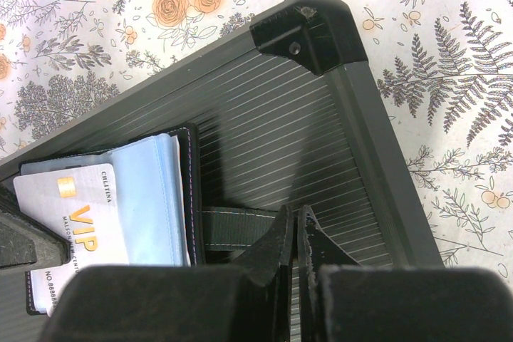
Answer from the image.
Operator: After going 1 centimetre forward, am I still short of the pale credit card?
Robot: Yes.
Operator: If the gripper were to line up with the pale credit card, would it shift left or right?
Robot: Left.
